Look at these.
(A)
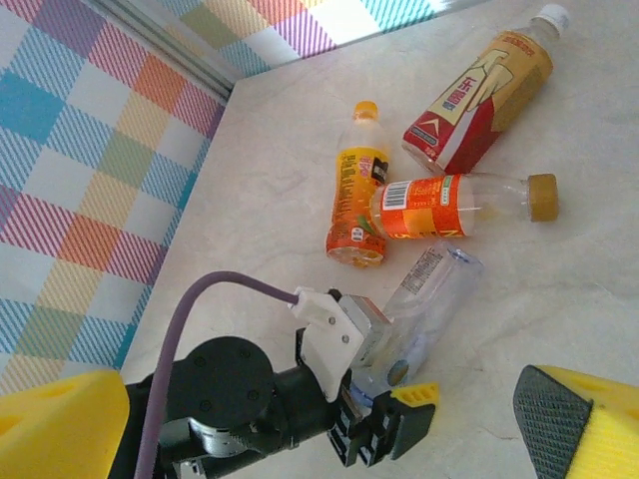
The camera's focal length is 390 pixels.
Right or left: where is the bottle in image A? right
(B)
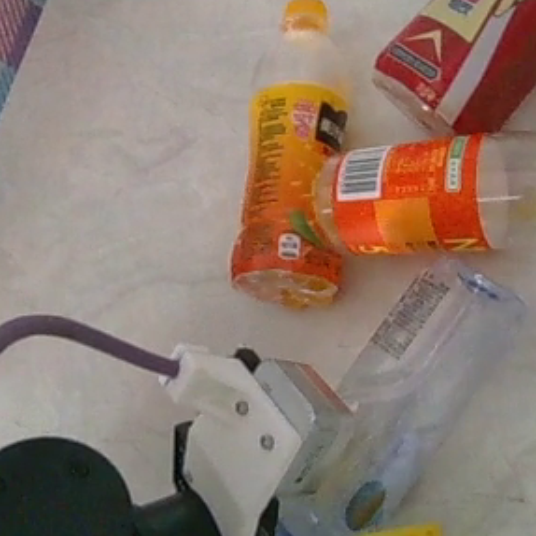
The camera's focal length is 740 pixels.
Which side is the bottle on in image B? right
